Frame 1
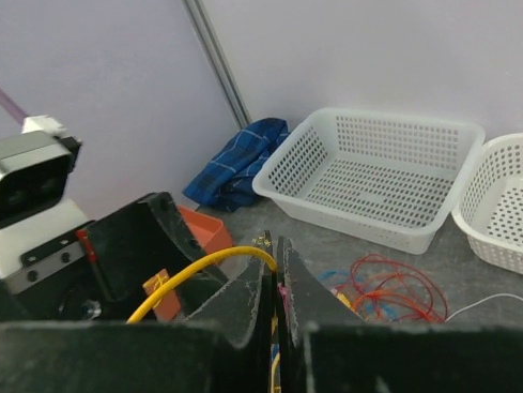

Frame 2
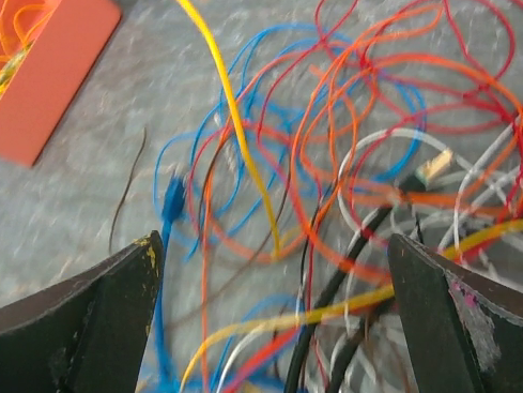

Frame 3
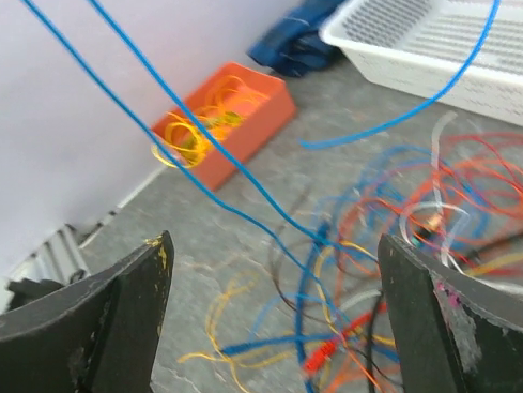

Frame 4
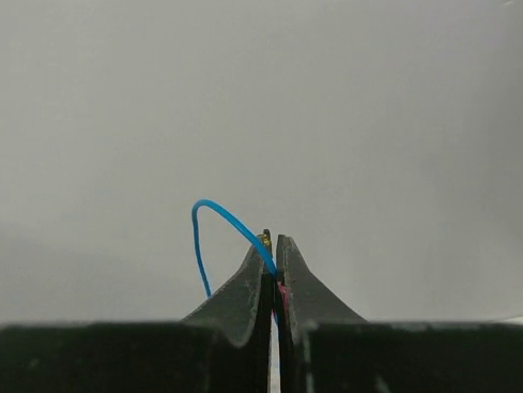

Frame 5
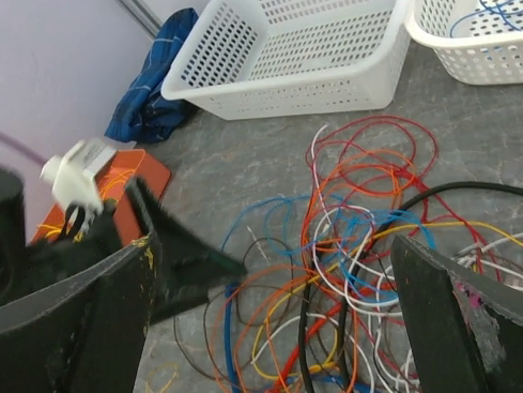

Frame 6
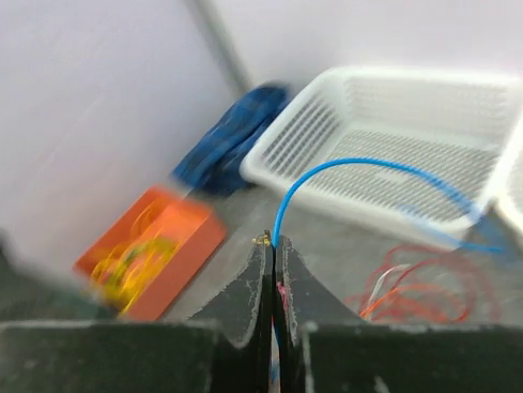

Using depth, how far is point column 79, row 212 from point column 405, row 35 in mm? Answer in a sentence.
Going straight from point column 79, row 212 to point column 405, row 35 covers 614 mm.
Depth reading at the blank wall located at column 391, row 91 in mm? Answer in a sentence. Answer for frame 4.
The camera is separated from the blank wall located at column 391, row 91 by 276 mm.
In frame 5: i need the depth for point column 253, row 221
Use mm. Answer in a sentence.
The camera is separated from point column 253, row 221 by 517 mm.
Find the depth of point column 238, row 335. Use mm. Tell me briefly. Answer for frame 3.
Point column 238, row 335 sits 474 mm from the camera.
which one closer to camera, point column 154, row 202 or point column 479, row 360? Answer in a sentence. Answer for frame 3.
Between point column 154, row 202 and point column 479, row 360, the lens is nearest to point column 479, row 360.
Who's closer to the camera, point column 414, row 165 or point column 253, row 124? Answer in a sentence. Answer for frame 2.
Between point column 414, row 165 and point column 253, row 124, the one more in the foreground is point column 414, row 165.
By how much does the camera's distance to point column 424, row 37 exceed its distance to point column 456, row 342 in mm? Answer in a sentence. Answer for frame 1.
Depth-wise, point column 424, row 37 exceeds point column 456, row 342 by 620 mm.
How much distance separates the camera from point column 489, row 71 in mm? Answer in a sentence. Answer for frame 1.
By my estimate, point column 489, row 71 is 625 mm from the camera.
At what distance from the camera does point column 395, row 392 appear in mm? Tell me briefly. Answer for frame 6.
The depth of point column 395, row 392 is 30 mm.
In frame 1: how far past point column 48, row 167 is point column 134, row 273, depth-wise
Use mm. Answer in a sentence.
From the camera, point column 134, row 273 is more distant than point column 48, row 167 by 45 mm.
